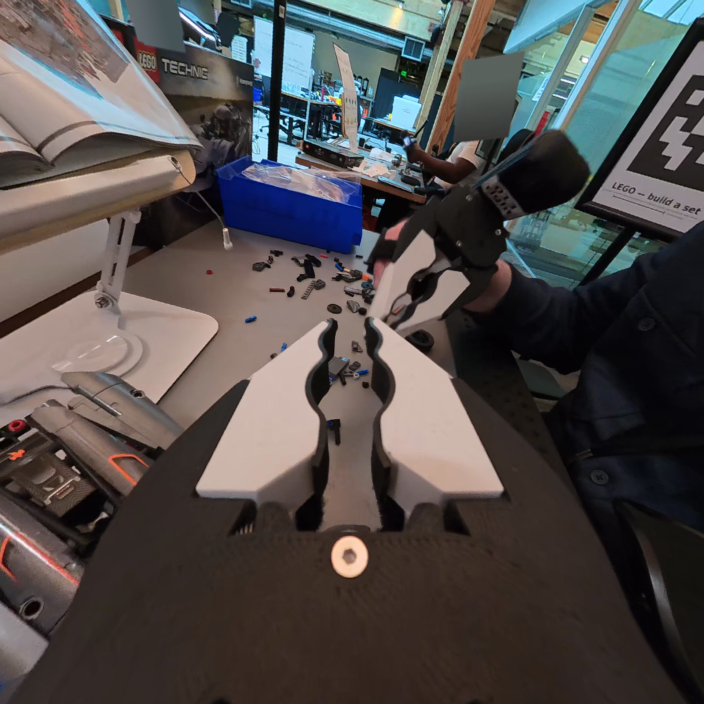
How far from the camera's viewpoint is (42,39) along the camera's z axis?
0.661ft

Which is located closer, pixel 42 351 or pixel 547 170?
pixel 547 170

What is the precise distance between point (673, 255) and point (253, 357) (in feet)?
1.598

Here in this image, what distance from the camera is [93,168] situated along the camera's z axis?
214mm

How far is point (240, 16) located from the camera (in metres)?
4.911

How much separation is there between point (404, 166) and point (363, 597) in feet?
8.839

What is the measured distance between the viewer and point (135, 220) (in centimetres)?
27.8

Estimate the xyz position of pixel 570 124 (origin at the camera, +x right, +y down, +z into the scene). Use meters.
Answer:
(2.544, -2.646, 3.435)

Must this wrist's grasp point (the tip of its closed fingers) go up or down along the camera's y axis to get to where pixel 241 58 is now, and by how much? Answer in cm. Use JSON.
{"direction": "up", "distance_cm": 410.7}

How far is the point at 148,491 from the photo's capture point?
0.063 metres

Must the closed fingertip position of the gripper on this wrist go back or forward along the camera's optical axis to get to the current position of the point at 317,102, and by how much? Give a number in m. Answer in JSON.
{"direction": "forward", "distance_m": 4.771}

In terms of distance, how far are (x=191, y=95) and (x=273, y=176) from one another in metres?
0.158

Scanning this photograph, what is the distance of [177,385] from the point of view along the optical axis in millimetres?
302

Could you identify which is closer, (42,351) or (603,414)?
(42,351)

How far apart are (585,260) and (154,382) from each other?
5.004 metres

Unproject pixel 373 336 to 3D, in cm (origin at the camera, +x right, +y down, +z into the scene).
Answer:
(0.9, -0.6, 12.0)

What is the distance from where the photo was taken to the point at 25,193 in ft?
0.513

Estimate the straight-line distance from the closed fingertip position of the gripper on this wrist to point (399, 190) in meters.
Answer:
1.717

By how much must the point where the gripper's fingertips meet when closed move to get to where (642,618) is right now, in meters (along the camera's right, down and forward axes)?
(0.210, 0.208, 0.061)

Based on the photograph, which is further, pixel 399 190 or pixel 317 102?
pixel 317 102

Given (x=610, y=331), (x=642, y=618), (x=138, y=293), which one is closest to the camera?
(x=642, y=618)

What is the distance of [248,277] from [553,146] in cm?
42.5

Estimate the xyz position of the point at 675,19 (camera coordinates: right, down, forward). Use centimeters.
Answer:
(285.8, -293.2, 260.9)

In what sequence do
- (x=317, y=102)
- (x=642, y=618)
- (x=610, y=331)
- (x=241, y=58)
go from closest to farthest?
(x=642, y=618), (x=610, y=331), (x=241, y=58), (x=317, y=102)

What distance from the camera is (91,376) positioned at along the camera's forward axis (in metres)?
0.183

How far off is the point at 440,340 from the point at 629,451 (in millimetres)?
258

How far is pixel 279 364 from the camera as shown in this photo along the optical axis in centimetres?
10.1
